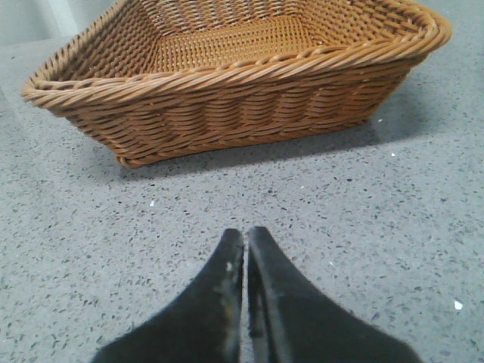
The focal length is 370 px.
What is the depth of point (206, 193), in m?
0.217
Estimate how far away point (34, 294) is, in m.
0.174
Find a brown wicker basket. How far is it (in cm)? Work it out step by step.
Pixel: (226, 98)
Opposite edges: (25, 83), (400, 83)
Size in the image = 400 - 25 = 375 px
True size: about 21.6 cm
Distance = focal length * true size / size in the image = 370 * 21.6 / 375 = 21.3 cm
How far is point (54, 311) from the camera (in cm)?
16.4
